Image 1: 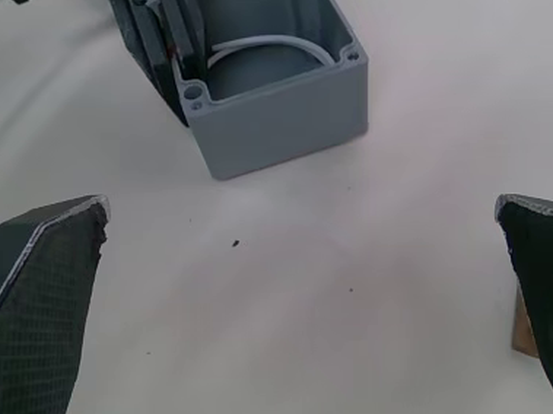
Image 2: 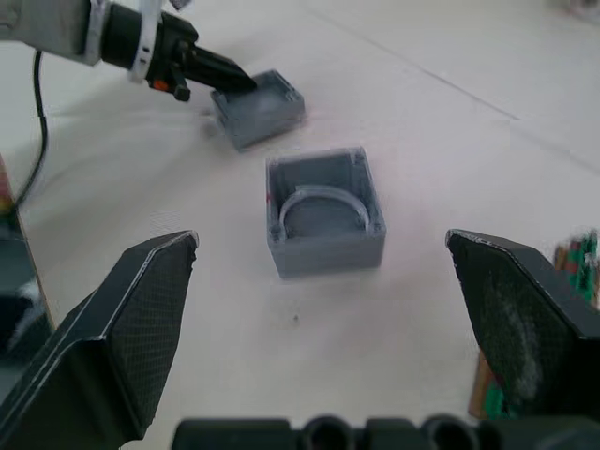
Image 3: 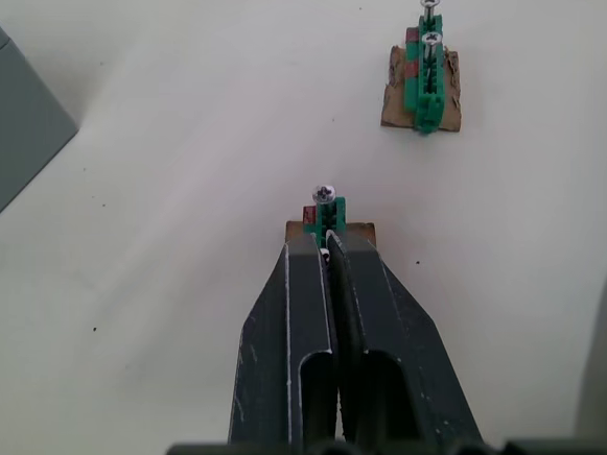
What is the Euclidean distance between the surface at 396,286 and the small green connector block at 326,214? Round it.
5 centimetres.
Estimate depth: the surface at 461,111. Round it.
15 centimetres.
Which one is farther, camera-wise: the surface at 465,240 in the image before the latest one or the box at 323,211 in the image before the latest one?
The box at 323,211 in the image before the latest one.
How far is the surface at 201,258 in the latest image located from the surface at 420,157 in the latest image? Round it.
8 centimetres.
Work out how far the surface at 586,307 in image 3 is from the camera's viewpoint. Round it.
11 centimetres.
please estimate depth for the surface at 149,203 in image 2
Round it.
32 centimetres.
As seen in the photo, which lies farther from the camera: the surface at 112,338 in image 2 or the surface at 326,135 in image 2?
The surface at 326,135 in image 2.
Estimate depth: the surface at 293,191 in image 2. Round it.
28 centimetres.
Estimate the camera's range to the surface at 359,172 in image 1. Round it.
24 centimetres.
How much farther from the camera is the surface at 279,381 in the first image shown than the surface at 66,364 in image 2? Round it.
14 centimetres.
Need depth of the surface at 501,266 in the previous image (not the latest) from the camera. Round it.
8 centimetres.
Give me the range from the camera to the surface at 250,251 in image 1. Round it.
23 centimetres.
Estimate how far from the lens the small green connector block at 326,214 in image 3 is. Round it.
12 centimetres.
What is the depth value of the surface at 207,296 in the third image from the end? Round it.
22 centimetres.
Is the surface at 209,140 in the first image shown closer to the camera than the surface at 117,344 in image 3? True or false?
False.
